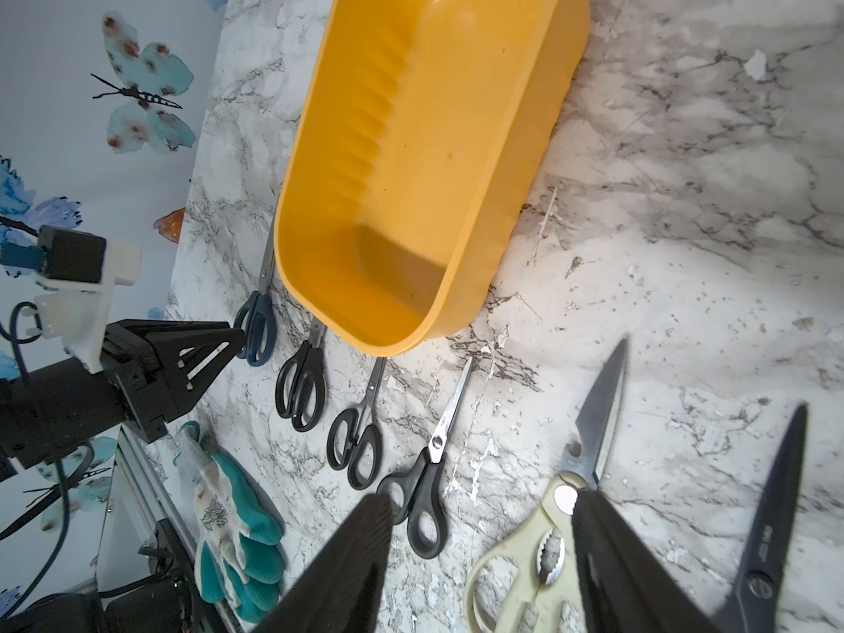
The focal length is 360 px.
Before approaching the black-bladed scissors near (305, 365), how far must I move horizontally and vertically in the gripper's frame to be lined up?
Left: 15.3 cm, down: 9.6 cm
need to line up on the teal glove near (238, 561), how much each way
Left: 22.5 cm, down: 26.2 cm
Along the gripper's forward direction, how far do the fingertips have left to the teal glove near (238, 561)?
14.1 cm
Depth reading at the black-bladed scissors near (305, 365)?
32.3 cm
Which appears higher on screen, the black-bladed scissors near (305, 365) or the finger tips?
The black-bladed scissors near (305, 365)
